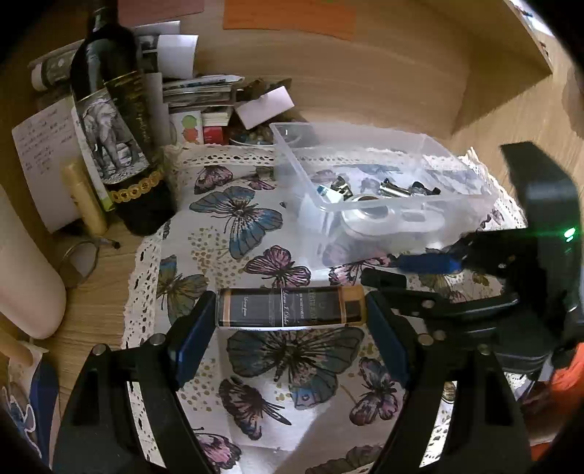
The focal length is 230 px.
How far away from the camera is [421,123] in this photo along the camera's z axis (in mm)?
388

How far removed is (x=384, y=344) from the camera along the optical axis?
0.082m

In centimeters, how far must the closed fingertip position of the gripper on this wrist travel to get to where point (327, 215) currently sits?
5.3

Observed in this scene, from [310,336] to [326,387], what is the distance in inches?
1.57

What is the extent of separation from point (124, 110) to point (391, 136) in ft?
1.079

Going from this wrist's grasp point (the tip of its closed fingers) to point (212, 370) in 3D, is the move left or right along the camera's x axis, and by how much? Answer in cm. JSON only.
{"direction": "left", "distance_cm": 5.0}

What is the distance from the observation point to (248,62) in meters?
0.256

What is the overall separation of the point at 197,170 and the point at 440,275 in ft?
0.983

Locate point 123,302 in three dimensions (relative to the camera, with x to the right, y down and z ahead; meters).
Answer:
(-0.149, 0.059, 0.151)

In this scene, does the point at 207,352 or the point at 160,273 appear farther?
the point at 160,273

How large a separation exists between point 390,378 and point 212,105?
0.987ft

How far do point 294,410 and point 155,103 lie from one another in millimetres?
282

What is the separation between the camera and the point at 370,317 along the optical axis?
4.02 inches

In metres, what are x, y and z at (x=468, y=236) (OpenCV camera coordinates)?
(0.160, 0.000, 0.157)

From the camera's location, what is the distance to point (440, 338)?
67mm

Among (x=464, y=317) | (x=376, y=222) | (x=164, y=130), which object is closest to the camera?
(x=464, y=317)

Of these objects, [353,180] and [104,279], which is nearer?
[104,279]

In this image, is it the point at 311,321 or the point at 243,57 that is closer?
the point at 311,321

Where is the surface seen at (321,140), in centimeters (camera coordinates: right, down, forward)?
(4.0, -12.6, 27.8)

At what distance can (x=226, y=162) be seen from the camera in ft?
0.827

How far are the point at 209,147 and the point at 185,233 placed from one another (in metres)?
0.107

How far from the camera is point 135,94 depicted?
12.0 cm

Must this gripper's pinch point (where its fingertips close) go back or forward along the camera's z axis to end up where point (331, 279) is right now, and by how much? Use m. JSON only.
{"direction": "forward", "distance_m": 0.053}

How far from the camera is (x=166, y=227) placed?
0.201m

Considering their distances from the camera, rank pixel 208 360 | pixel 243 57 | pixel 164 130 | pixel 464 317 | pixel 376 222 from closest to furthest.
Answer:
1. pixel 464 317
2. pixel 208 360
3. pixel 376 222
4. pixel 164 130
5. pixel 243 57

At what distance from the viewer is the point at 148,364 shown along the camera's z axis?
0.055m

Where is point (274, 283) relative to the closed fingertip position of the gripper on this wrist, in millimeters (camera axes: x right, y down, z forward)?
(-14, 3, 46)
